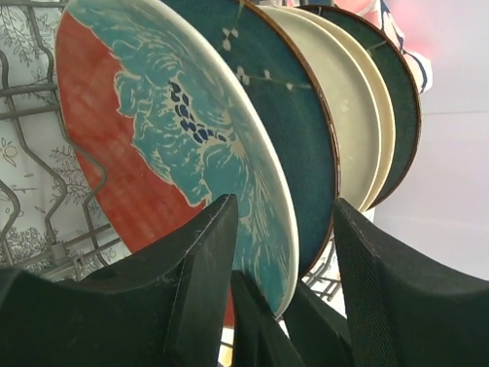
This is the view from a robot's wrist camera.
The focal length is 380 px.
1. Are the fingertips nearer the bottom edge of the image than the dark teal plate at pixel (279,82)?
Yes.
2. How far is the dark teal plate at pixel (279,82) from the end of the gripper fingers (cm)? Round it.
Approx. 9 centimetres.
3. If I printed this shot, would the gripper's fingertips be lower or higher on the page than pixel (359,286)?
Higher.
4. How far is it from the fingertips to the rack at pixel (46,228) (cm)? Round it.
Approx. 22 centimetres.
